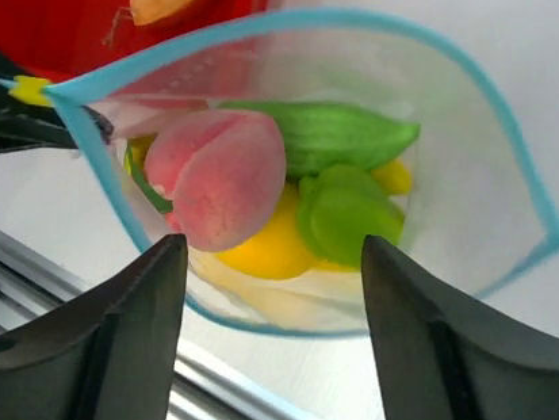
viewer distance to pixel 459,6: 433 mm
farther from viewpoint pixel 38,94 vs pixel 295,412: Pixel 295,412
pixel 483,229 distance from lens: 420 mm
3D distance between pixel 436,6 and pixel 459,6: 19 mm
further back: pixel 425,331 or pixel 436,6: Pixel 436,6
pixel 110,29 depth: 518 mm
